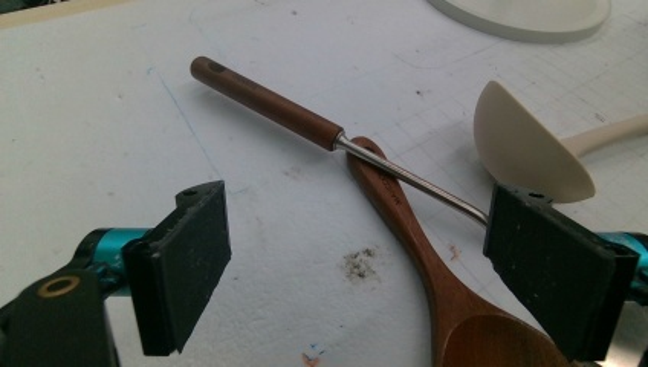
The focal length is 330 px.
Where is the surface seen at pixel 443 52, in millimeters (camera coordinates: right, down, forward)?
(112, -119, 304)

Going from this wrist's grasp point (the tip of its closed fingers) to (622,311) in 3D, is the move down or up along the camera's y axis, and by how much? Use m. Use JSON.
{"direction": "down", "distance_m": 0.019}

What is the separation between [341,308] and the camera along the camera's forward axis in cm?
16.9

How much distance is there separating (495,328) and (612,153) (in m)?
0.18

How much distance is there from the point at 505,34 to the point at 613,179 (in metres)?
0.17

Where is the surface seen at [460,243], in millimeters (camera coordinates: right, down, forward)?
(81, 36, 193)

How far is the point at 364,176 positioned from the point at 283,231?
5.9cm

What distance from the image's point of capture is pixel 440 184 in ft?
0.71

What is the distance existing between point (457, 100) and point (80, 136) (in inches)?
11.01

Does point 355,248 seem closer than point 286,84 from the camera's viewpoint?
Yes

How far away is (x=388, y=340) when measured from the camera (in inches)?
6.36

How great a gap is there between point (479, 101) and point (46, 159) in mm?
277

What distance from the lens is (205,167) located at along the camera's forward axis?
0.21 metres

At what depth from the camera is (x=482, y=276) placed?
7.19 inches

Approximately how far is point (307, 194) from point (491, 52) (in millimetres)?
234

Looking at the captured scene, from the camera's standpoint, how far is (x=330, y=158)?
225 mm

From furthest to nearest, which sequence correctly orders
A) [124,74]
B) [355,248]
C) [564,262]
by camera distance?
1. [124,74]
2. [355,248]
3. [564,262]

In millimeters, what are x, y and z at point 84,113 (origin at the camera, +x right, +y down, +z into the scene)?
(-171, -49, 235)

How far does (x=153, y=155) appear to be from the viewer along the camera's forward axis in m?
0.22

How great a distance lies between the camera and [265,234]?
19.0 centimetres

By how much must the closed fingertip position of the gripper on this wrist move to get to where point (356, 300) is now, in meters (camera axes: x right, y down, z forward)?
(0.007, 0.055, 0.059)

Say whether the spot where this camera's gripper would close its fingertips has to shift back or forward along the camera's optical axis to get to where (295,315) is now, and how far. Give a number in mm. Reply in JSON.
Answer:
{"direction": "forward", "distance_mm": 53}

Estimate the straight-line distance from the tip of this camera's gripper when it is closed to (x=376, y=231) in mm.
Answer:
88

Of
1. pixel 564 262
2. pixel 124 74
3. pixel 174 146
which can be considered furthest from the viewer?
pixel 124 74

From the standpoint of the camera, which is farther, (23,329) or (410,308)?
(410,308)

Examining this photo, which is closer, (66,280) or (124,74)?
(66,280)

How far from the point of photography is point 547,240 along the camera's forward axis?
0.08 m
